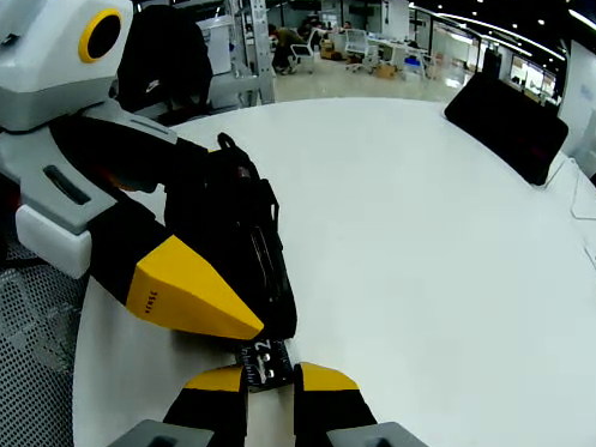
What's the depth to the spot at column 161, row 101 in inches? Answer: 33.1 in
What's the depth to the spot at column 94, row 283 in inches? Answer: 5.9 in
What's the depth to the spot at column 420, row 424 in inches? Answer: 3.5 in
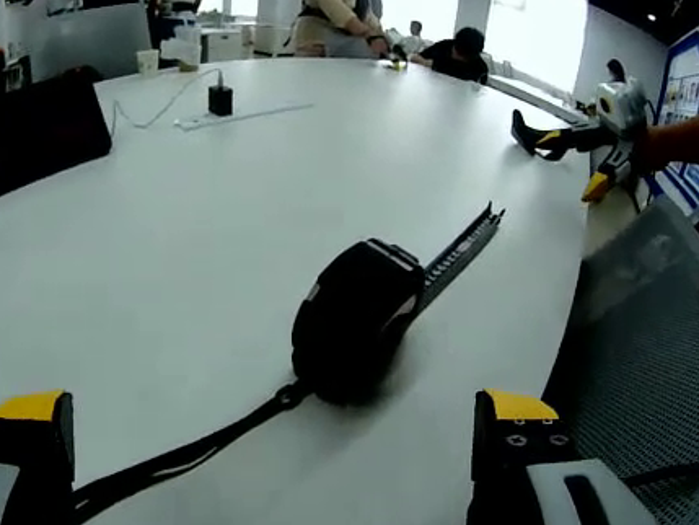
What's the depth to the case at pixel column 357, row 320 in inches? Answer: 6.5 in
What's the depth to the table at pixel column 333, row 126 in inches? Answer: 23.1 in
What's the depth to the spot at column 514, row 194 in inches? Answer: 20.0 in
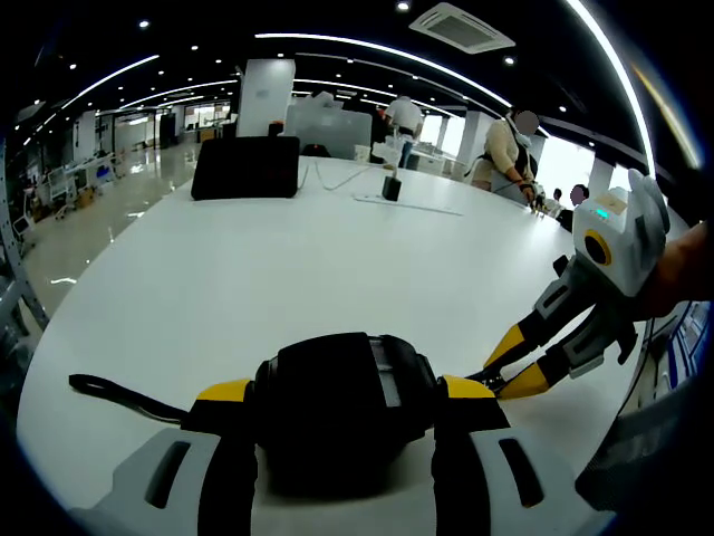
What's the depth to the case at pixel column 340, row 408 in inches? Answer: 2.8 in
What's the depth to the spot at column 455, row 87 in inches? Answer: 130.4 in
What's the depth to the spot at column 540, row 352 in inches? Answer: 8.0 in
